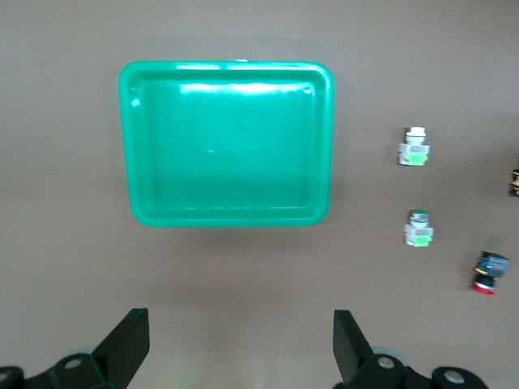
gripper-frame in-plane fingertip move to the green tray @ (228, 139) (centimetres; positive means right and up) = (-5, +13)
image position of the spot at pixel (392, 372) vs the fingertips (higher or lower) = lower
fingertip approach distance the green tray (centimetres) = 38
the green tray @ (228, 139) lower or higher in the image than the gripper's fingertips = higher
